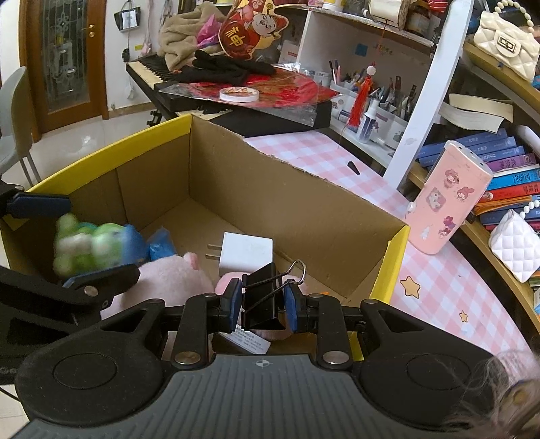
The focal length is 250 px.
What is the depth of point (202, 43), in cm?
75.7
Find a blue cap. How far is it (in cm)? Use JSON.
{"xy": [133, 244], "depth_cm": 17.3}
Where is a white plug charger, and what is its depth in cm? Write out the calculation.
Position in the image: (246, 253)
Edges: (220, 253), (273, 253)
Apparent size = 273 − 220 = 53 px
Physical size ≈ 5.1 cm
Distance from the camera = focal length × physical size ÷ apparent size = 250 × 5.1 ÷ 53 = 24.1 cm
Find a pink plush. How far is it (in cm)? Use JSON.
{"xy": [172, 276], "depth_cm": 16.6}
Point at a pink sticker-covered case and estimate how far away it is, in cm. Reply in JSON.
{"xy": [445, 209], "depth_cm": 27.8}
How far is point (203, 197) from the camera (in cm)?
30.1
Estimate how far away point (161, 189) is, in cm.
26.3
